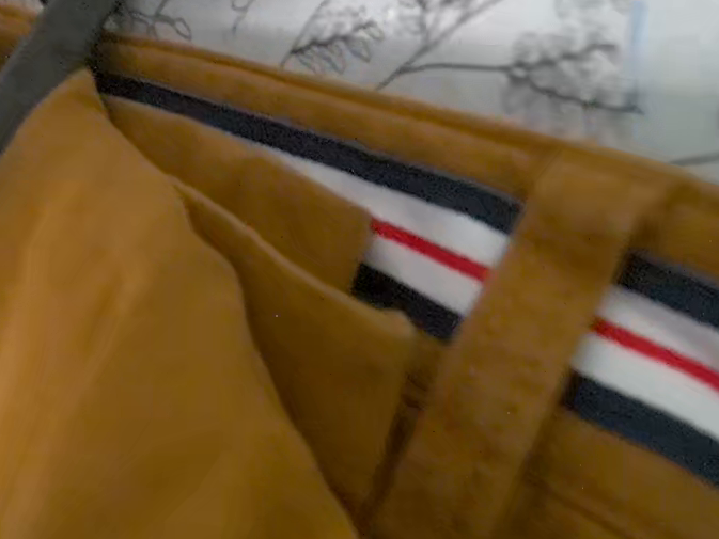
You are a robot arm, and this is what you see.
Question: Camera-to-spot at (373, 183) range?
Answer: From where the picture was taken, the spot at (373, 183) is about 10.6 cm away.

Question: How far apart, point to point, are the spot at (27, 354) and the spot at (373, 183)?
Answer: The vector from the spot at (27, 354) to the spot at (373, 183) has a length of 5.3 cm.

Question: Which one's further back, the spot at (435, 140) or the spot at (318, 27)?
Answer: Of the spot at (435, 140) and the spot at (318, 27), the one with the larger depth is the spot at (318, 27).

